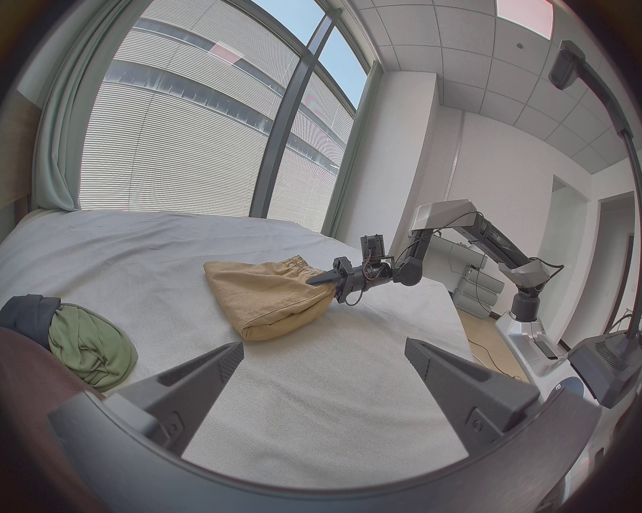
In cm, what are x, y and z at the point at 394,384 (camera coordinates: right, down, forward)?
(12.1, 21.1, 23.0)

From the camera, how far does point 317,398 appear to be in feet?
0.611

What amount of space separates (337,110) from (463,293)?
9.261ft

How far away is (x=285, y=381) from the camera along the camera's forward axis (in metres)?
0.198

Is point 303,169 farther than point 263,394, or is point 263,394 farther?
point 303,169

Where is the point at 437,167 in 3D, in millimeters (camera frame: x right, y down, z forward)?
(1750, -1352, 2126)

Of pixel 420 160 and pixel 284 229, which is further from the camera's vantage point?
pixel 420 160

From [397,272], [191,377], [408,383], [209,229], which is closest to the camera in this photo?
[191,377]

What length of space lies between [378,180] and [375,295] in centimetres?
183.8

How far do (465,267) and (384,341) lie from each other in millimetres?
2609

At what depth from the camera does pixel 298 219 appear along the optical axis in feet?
6.181

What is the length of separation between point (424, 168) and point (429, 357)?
285.2 cm

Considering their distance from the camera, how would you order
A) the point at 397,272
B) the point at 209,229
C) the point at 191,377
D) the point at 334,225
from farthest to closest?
the point at 334,225 → the point at 209,229 → the point at 397,272 → the point at 191,377

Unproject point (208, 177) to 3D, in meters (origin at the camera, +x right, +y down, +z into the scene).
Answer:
(-0.790, -0.557, 1.025)

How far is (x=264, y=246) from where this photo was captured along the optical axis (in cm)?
70.3

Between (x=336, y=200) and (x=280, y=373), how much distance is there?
206.2cm

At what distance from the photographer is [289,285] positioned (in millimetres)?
338

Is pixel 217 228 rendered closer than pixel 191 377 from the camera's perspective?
No

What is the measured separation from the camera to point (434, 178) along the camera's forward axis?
7.154 ft

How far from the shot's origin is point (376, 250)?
403 mm

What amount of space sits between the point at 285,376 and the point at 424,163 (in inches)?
108.89

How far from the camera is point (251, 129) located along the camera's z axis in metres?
1.127

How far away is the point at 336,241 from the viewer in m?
1.348
